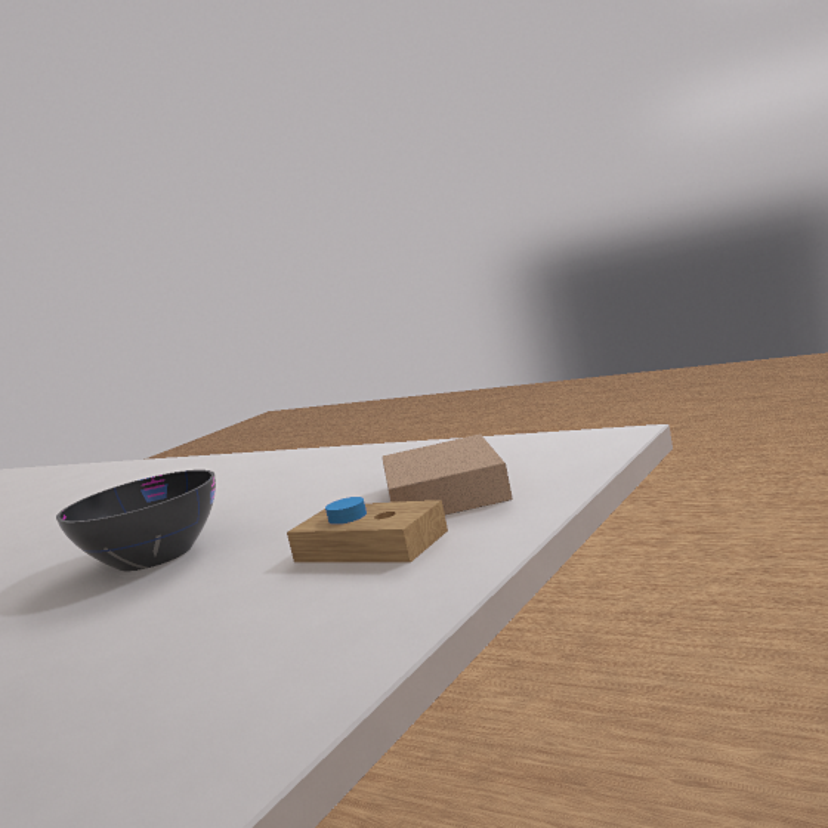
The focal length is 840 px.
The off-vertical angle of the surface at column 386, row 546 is 0°.
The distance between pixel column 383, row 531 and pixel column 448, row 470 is 12 centimetres.
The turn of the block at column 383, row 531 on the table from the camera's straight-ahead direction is 59°.
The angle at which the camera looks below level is 10°.
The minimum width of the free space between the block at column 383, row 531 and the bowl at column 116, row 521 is 11 centimetres.
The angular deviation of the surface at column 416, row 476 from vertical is 88°.
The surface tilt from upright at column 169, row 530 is 29°.
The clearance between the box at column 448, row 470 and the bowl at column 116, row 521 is 16 centimetres.
